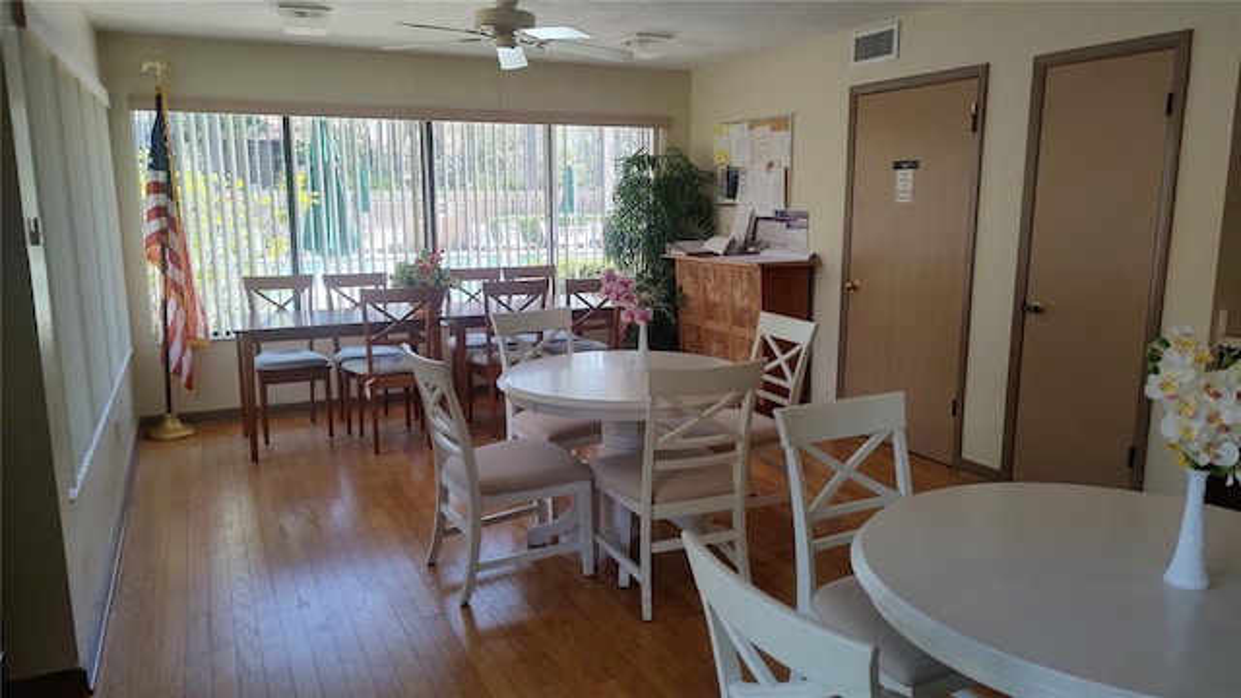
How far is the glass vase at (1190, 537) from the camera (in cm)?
153.4
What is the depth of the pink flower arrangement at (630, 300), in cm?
352.7
